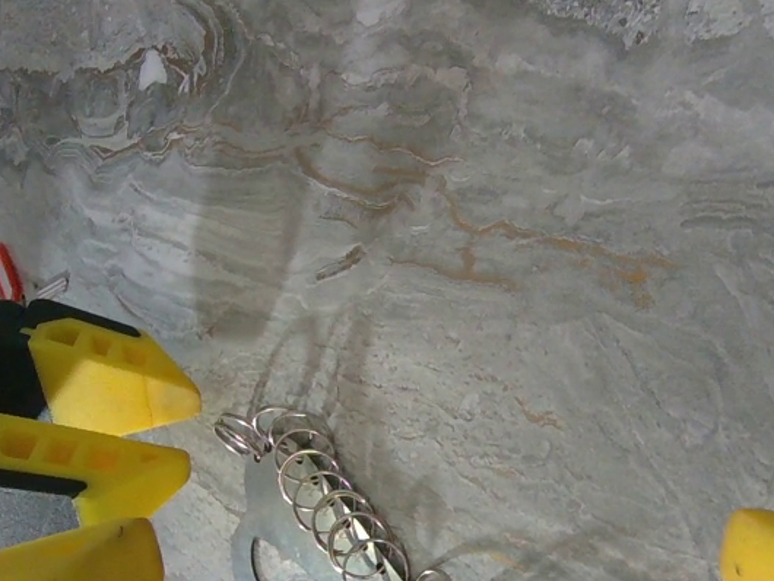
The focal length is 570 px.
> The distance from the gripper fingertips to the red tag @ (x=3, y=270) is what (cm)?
36.6 centimeters.
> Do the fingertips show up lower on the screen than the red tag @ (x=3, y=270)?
Yes.
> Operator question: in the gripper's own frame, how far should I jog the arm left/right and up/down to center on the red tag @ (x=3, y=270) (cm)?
Left by 26.0 centimeters; down by 4.3 centimeters.
